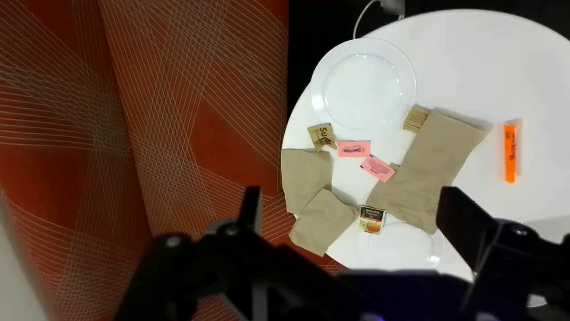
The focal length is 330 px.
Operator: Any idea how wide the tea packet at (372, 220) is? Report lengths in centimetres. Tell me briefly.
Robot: Around 5 cm, I'd say.
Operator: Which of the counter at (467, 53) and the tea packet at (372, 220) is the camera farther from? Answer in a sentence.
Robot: The tea packet is deeper.
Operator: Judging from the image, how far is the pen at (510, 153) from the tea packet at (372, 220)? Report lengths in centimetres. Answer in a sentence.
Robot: The distance is about 28 cm.
